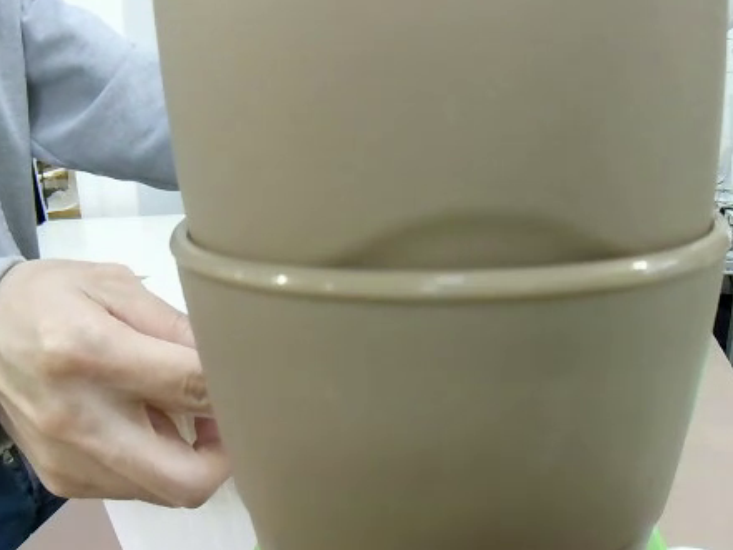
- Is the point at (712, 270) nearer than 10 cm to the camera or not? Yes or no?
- yes
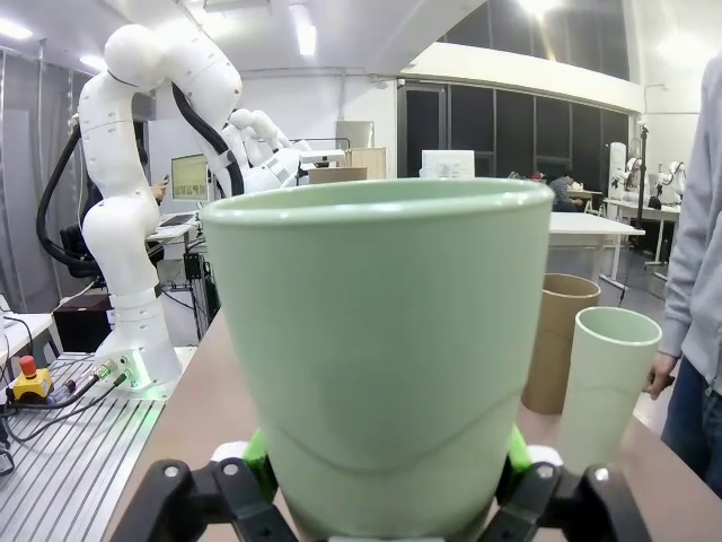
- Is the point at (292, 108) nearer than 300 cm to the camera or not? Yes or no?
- no
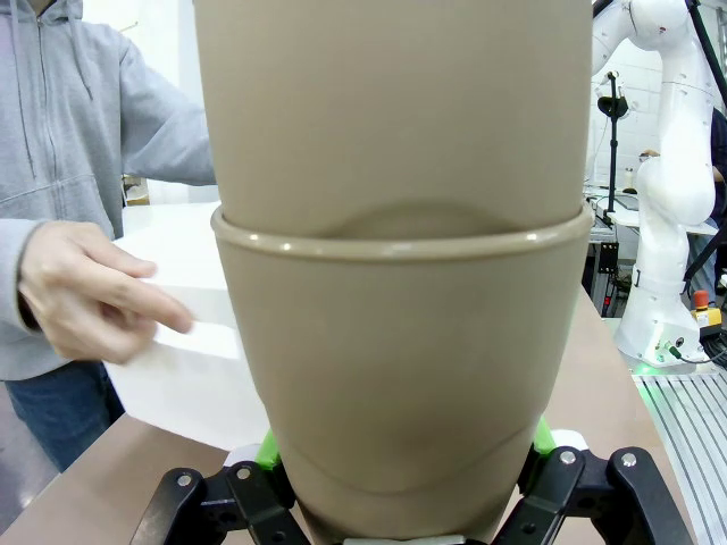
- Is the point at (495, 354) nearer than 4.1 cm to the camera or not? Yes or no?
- no
